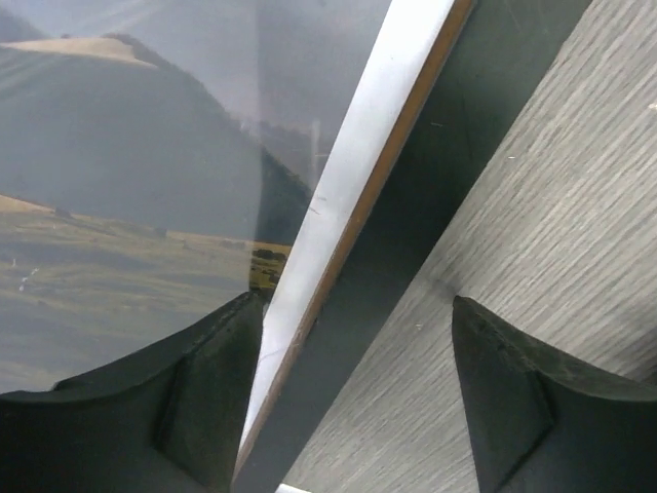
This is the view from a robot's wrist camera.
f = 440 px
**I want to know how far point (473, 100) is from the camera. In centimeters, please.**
Looks like 10.3 centimeters.

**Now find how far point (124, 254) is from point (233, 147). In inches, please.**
It's about 2.5 inches.

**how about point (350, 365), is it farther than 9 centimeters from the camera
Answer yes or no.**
yes

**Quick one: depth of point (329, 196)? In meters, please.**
0.136 meters.

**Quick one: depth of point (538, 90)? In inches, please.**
Its depth is about 4.3 inches.

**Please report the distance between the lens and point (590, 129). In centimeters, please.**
I'd estimate 11.2 centimeters.

